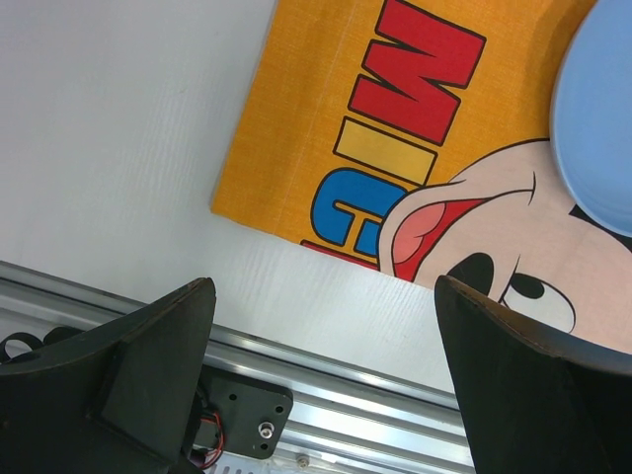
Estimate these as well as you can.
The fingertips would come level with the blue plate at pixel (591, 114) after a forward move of 165 mm.
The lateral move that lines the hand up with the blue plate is 191 mm right.
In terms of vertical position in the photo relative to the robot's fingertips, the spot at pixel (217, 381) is further down.
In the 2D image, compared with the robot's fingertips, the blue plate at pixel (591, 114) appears higher.
